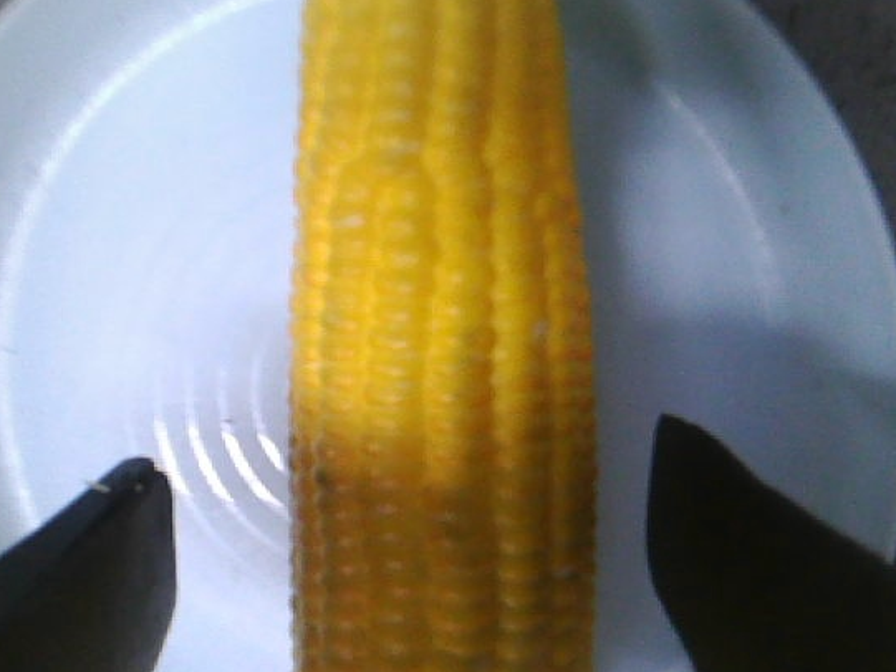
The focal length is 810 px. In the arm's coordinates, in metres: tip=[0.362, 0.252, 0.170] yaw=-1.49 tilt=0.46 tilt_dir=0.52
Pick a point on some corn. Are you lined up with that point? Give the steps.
Corn: at (444, 474)
Spot straight below the gripper: (421, 512)
Error right in the image ≈ 0.005 m
Error up in the image ≈ 0.008 m
Image right, in the arm's axes = (cos(yaw), sin(yaw)) = (cos(-1.49), sin(-1.49)) = (0.081, -0.997)
Image up, in the arm's axes = (-sin(yaw), cos(yaw)) = (0.997, 0.081)
Move = error right · image right + error up · image up = 0.005 · (0.081, -0.997) + 0.008 · (0.997, 0.081) = (0.008, -0.004) m
Target = tip + move = (0.362, 0.252) + (0.008, -0.004) = (0.370, 0.248) m
Length of the move = √(0.008² + (-0.004)²) = 0.009 m
Lined up (within 0.02 m)? 0.009 < 0.02, so yes
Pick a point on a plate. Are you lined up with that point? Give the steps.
Plate: at (86, 254)
Spot straight below the gripper: (421, 512)
Error right in the image ≈ -0.076 m
Error up in the image ≈ 0.043 m
Image right, in the arm's axes = (cos(yaw), sin(yaw)) = (cos(-1.49), sin(-1.49)) = (0.081, -0.997)
Image up, in the arm's axes = (-sin(yaw), cos(yaw)) = (0.997, 0.081)
Move = error right · image right + error up · image up = -0.076 · (0.081, -0.997) + 0.043 · (0.997, 0.081) = (0.037, 0.079) m
Target = tip + move = (0.362, 0.252) + (0.037, 0.079) = (0.399, 0.331) m
Length of the move = √(0.037² + 0.079²) = 0.087 m
Lined up (within 0.02 m)? 0.087 ≥ 0.02, so no
